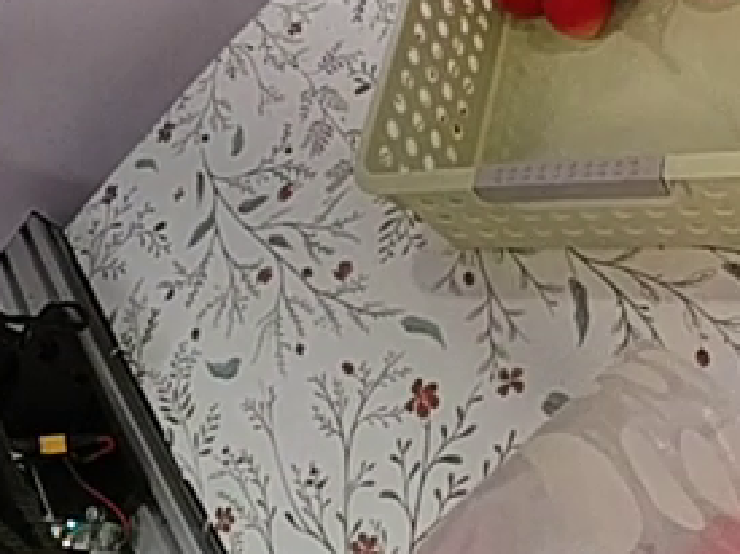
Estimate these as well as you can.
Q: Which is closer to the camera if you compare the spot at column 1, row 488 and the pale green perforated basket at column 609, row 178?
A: The spot at column 1, row 488 is closer to the camera.
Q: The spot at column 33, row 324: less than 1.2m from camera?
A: Yes.
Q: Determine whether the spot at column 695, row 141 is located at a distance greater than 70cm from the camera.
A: No.
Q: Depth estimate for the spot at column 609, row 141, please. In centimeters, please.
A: That's 44.3cm.
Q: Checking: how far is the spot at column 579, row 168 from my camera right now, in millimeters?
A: Maybe 343mm.
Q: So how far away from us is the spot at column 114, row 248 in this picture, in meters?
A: 0.636m.
